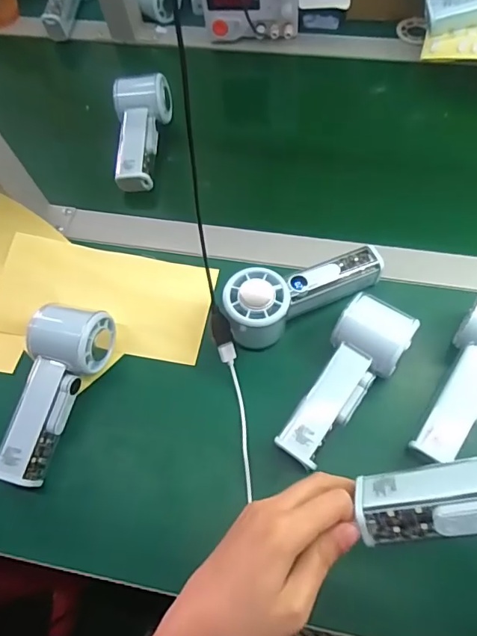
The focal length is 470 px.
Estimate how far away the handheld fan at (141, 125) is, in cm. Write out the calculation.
Edge pixels: (141, 75), (145, 191)
Actual size ≈ 13.7 cm
Size in the image = √((145 - 141)² + (191 - 75)²) = 116 px
Depth = focal length · actual size / size in the image = 470 · 13.7 / 116 = 55.5 cm
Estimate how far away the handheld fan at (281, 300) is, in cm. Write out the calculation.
Edge pixels: (230, 331), (373, 246)
Actual size ≈ 15.2 cm
Size in the image = √((373 - 230)² + (331 - 246)²) = 166 px
Depth = focal length · actual size / size in the image = 470 · 15.2 / 166 = 43.0 cm
